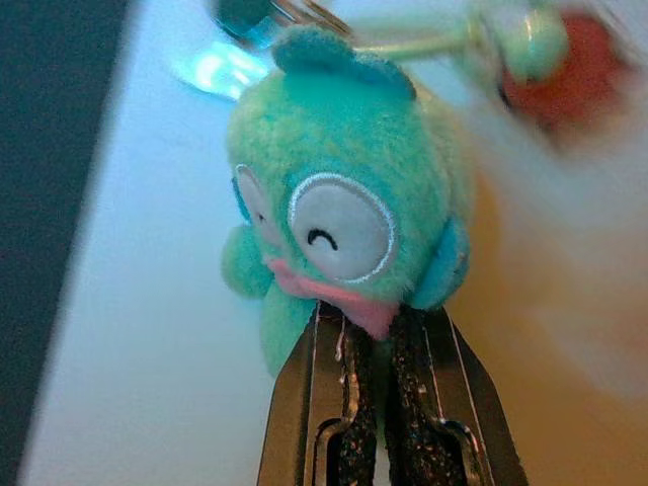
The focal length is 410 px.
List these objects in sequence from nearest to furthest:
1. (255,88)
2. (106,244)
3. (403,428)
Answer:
(403,428) → (255,88) → (106,244)

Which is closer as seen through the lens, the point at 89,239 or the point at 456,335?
the point at 456,335

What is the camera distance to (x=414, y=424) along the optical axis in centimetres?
6.6

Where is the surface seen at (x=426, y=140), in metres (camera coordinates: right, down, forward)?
(0.018, -0.019, 0.076)

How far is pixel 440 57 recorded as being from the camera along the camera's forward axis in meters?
0.105

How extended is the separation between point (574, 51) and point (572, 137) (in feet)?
0.067

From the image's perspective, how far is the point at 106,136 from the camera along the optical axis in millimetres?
130

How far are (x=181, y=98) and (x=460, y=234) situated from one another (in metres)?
0.094

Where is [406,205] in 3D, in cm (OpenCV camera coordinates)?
(1.4, -0.7, 7.3)

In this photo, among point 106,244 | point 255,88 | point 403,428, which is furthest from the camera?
point 106,244

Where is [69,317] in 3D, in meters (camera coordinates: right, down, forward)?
(-0.085, 0.025, 0.135)

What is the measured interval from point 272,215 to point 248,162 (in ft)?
0.039

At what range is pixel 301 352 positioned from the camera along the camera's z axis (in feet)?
0.246

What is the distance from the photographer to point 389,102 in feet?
0.252

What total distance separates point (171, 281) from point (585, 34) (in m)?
0.129

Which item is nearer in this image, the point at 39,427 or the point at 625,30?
the point at 625,30

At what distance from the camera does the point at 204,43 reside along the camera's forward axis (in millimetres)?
122

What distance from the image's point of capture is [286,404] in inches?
2.66

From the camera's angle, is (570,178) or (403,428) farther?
(570,178)

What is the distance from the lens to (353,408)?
0.067m

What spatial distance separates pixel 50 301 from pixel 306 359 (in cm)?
10.8

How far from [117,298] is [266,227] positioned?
0.072m

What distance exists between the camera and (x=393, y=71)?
0.250 ft
